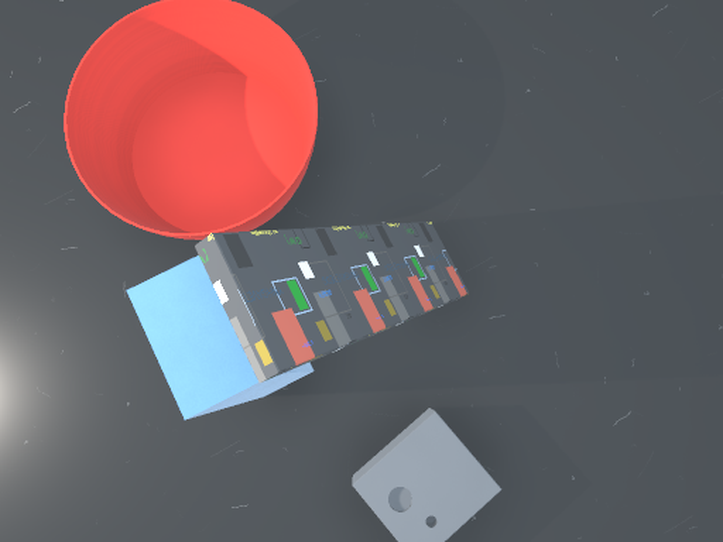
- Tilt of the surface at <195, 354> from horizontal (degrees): 0°
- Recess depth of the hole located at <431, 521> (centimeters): 1.1 cm
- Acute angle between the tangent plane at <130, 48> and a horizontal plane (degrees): 80°
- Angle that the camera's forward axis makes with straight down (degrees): 9°
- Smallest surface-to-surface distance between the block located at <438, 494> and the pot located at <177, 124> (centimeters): 16.2 cm
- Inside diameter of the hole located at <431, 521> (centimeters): 0.7 cm
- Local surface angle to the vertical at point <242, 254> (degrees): 30°
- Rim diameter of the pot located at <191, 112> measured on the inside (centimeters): 15.3 cm
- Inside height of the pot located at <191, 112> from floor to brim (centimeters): 7.0 cm
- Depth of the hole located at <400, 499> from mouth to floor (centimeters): 0.4 cm
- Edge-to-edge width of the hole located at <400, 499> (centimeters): 1.5 cm
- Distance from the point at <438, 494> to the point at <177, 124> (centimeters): 31.4 cm
